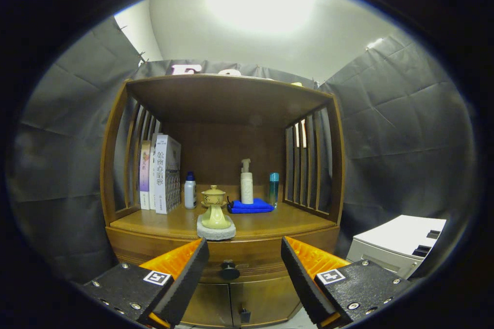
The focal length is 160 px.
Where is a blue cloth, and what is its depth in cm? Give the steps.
Position in the image: (237, 207)
Edge pixels: (227, 206), (270, 205)
Size in the image = √((270 − 227)² + (206 − 205)²) = 43 px
Actual size ≈ 13.0 cm
Depth = focal length × actual size ÷ size in the image = 160 × 13.0 ÷ 43 = 48.4 cm
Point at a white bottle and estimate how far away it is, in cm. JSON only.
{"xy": [246, 176], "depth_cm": 54.6}
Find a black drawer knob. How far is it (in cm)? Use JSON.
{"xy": [229, 271], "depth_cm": 23.8}
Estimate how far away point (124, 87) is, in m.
0.25
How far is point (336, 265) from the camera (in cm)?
7.5
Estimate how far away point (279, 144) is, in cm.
65.9
